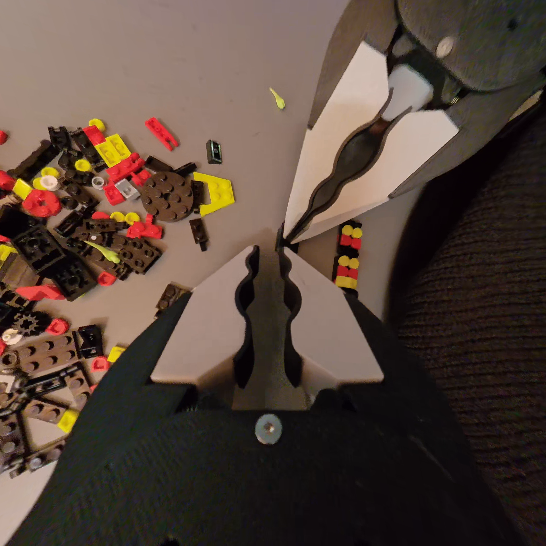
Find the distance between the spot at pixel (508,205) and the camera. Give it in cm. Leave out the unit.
13

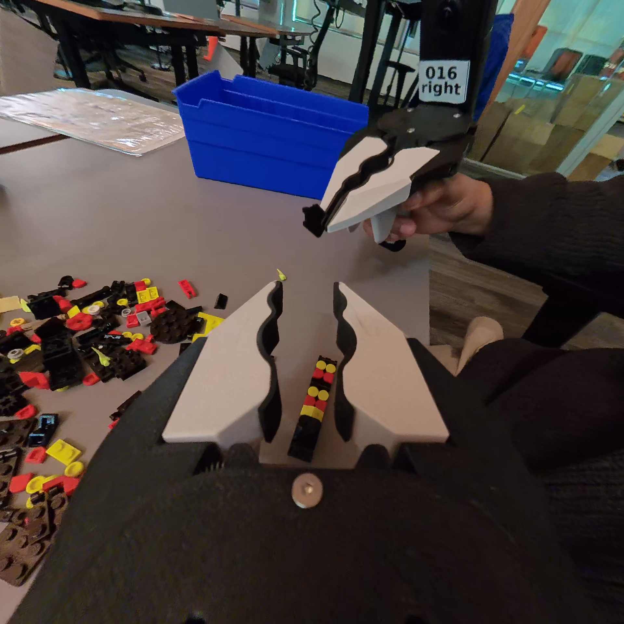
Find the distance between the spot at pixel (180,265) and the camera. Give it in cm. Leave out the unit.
27

